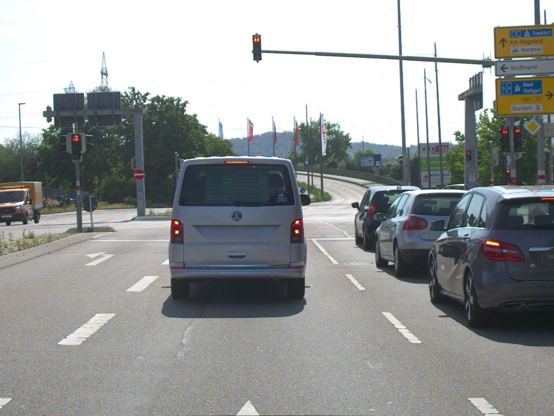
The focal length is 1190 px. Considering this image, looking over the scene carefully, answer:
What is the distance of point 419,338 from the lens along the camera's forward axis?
1217 cm

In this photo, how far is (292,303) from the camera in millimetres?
16010

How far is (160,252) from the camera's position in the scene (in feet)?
92.5

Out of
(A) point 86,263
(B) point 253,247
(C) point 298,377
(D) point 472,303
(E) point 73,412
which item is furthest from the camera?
(A) point 86,263

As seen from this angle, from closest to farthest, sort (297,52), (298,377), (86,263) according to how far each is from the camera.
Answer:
(298,377) < (86,263) < (297,52)

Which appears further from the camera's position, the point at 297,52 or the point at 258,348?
the point at 297,52

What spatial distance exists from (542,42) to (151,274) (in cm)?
2064

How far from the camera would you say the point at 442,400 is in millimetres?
8615

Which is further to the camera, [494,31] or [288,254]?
[494,31]

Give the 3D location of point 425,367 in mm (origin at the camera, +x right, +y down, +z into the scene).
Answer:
(1268, 1355, 10148)

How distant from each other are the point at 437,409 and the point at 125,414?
2.15m

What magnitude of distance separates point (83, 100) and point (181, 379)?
55.9m

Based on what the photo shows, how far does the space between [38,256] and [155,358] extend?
50.2 ft

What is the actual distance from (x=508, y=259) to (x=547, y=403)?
421 centimetres

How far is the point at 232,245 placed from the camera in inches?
617

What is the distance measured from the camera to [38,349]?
11.4 m

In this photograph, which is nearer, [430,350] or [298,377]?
[298,377]

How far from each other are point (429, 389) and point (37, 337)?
4.91 metres

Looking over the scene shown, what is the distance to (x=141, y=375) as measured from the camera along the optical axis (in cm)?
977

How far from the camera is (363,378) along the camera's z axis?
9.66 meters

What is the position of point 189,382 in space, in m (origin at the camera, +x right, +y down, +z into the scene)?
(-0.69, 1.37, 9.38)

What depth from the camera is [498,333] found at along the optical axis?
12.4 metres

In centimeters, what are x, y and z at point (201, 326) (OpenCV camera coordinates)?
(-85, 133, 1336)
